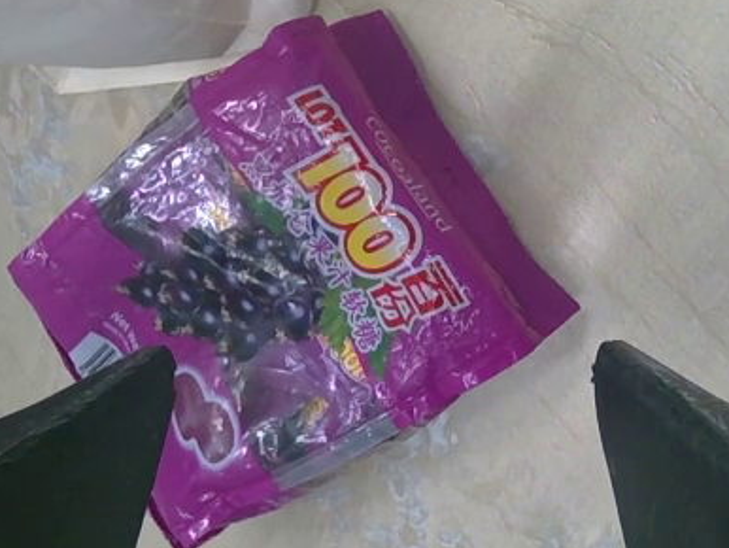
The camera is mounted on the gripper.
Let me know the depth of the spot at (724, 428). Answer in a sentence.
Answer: Seen from the camera, the spot at (724, 428) lies at a depth of 95 millimeters.
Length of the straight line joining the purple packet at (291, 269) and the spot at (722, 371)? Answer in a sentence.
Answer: The segment joining the purple packet at (291, 269) and the spot at (722, 371) has a length of 149 millimeters.
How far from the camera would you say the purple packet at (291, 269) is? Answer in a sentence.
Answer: The purple packet at (291, 269) sits 241 millimeters from the camera.
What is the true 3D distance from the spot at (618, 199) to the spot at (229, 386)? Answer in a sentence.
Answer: In the real scene, the spot at (618, 199) and the spot at (229, 386) are separated by 147 millimeters, point to point.
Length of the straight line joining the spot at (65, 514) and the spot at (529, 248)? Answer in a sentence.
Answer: In the real scene, the spot at (65, 514) and the spot at (529, 248) are separated by 189 millimeters, point to point.
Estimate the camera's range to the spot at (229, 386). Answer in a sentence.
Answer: The distance from the camera to the spot at (229, 386) is 255 millimeters.
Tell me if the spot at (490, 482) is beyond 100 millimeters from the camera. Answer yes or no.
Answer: yes
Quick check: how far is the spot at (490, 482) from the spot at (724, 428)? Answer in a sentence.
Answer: The 3D distance between the spot at (490, 482) and the spot at (724, 428) comes to 200 millimeters.
